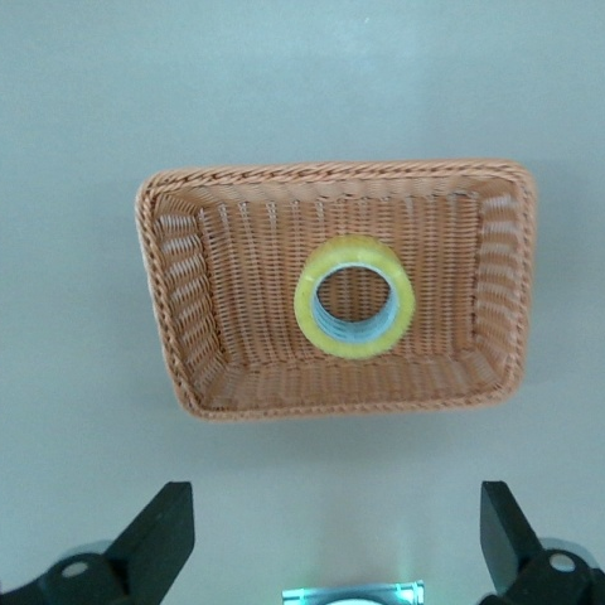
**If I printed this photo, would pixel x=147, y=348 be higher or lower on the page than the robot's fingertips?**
higher

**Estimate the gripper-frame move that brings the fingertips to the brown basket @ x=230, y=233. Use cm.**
left by 12.5, up by 10.6, forward by 31.7

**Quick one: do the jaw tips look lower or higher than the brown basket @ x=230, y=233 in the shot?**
lower

